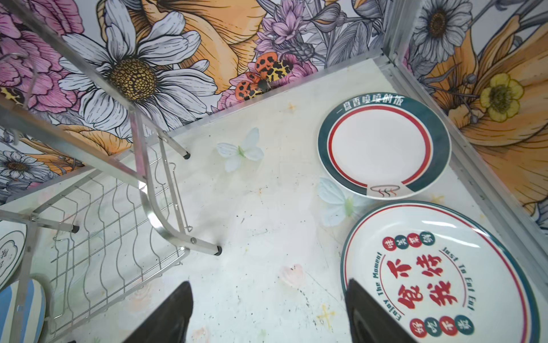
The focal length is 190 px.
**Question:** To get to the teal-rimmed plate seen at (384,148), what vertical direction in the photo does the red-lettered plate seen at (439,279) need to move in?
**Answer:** Up.

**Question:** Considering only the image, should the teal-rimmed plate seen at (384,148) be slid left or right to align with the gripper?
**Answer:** Left.

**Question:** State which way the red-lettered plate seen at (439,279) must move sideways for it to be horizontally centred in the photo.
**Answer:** Left.

